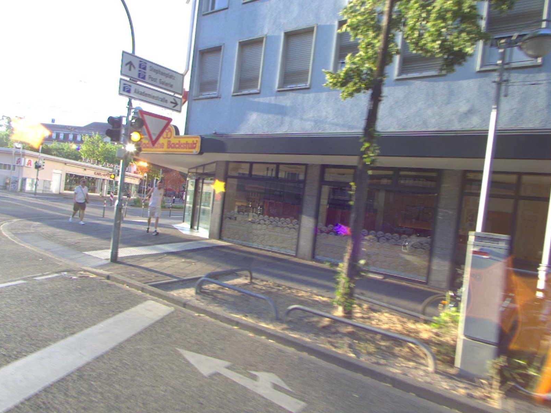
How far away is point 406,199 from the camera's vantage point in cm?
1864

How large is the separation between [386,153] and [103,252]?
22.4 feet

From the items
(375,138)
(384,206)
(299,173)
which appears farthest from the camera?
(384,206)

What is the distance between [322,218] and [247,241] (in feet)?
8.61

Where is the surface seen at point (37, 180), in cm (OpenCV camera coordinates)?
(-2108, -219, 2949)

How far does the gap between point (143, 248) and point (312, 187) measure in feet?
16.4

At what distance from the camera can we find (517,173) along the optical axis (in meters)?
7.47

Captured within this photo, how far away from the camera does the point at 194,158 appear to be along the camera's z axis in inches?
473

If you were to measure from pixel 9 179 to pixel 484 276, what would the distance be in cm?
3846

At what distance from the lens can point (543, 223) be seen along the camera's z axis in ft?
36.2

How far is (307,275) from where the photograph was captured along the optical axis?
787 centimetres

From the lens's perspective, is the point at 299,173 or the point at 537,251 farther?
the point at 299,173

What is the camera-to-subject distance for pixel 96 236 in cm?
1019

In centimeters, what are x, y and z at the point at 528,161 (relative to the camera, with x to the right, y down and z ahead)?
(458, -78, 635)

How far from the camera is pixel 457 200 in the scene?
8009 mm

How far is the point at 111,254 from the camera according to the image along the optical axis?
309 inches

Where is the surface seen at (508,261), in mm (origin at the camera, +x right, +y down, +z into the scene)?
(2368, 539, 3518)

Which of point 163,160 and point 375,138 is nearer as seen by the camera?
point 375,138

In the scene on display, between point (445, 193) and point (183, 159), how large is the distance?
29.1 ft

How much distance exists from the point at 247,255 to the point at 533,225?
9217 millimetres

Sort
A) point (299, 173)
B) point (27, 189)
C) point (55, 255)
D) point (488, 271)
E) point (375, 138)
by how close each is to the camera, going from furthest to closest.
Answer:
point (27, 189) → point (299, 173) → point (55, 255) → point (375, 138) → point (488, 271)

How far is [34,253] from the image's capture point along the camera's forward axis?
7.22 metres

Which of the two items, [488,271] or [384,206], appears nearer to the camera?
[488,271]
